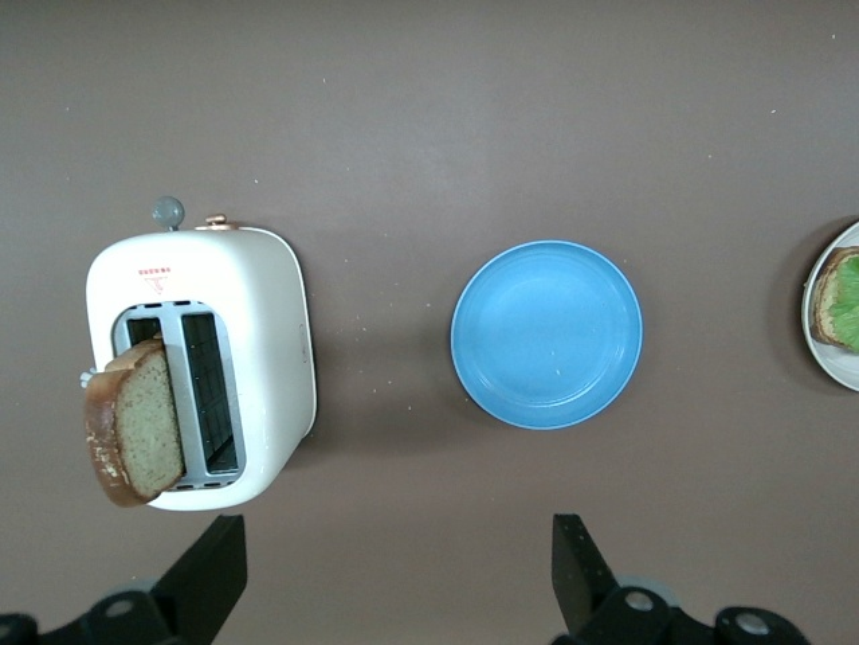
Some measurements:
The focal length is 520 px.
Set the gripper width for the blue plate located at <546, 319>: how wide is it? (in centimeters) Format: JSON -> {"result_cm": 19.8}
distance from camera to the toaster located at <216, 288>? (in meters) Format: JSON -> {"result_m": 0.386}
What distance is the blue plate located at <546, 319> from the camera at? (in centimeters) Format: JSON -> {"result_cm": 55.0}
